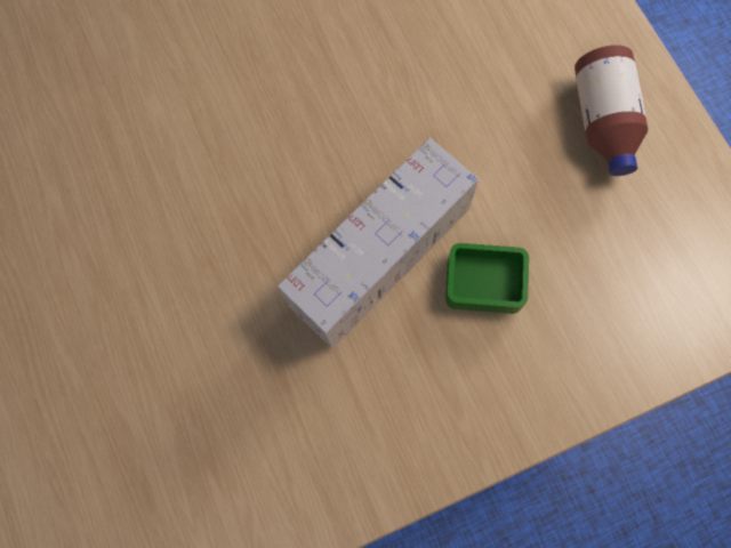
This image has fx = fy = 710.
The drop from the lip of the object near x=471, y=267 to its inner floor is 27 mm.
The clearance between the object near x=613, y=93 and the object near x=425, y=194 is 152 mm.
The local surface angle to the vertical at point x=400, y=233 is 90 degrees.
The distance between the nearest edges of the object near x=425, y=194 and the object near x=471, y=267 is 20 mm.
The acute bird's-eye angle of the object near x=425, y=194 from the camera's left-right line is 46 degrees.
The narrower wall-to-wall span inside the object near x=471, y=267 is 55 mm.
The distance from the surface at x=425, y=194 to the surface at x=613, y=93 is 249 mm.
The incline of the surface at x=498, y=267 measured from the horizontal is 0 degrees.
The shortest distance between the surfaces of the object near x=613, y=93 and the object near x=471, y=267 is 134 mm.
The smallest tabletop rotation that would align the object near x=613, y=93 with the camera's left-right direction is 86 degrees.
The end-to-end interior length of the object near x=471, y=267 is 74 mm.
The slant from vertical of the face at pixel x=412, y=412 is 90 degrees.
